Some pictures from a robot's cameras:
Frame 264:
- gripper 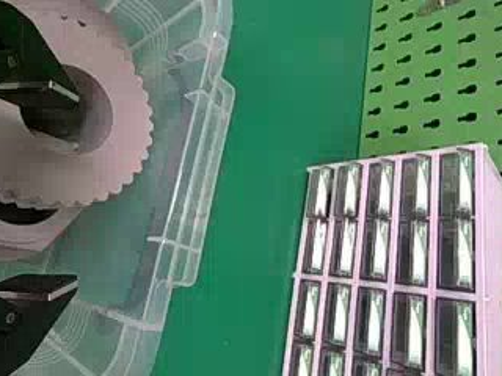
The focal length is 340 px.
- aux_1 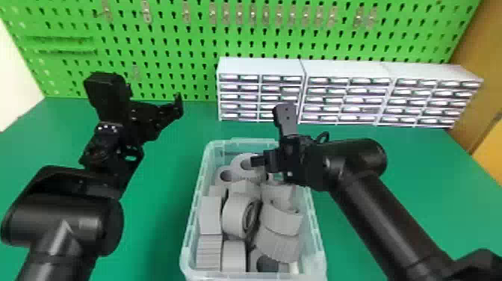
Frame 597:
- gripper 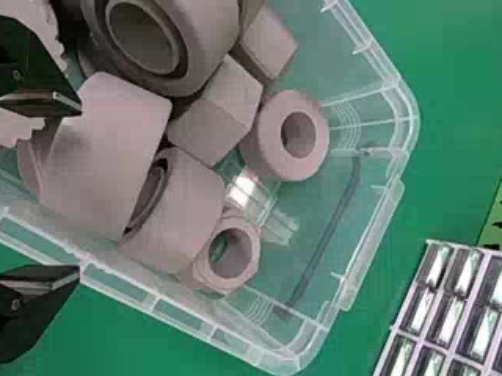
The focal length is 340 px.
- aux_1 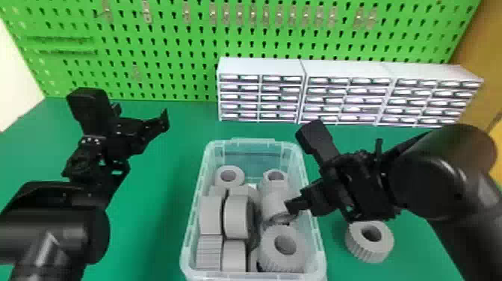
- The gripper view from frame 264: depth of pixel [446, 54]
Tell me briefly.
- Roughly 61.0cm from the viewpoint.
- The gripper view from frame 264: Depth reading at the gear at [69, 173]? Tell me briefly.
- That's 18.2cm.
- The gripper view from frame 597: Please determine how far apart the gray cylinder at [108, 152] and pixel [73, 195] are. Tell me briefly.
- Estimated: 3.5cm.
